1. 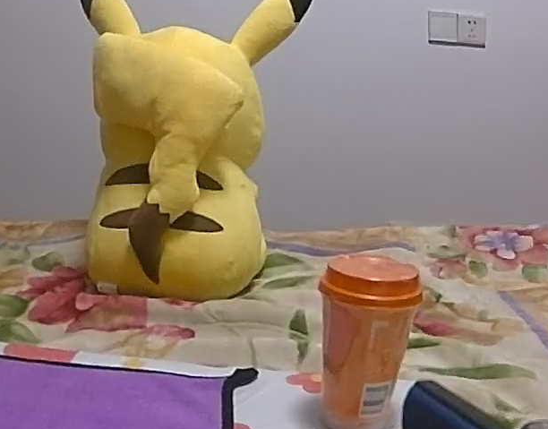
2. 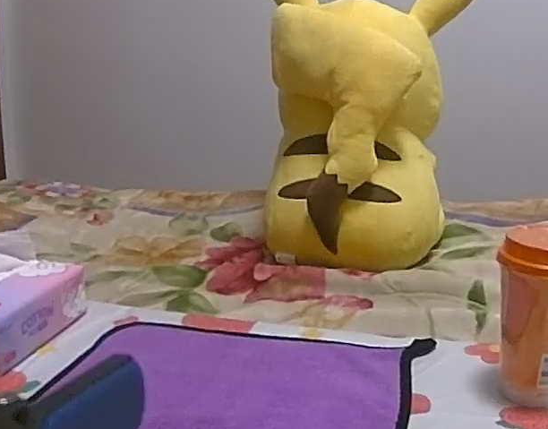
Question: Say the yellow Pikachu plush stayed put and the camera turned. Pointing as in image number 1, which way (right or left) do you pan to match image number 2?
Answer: left

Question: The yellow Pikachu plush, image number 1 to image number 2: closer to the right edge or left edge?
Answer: right edge

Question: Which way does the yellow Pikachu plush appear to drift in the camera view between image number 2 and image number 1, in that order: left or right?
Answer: left

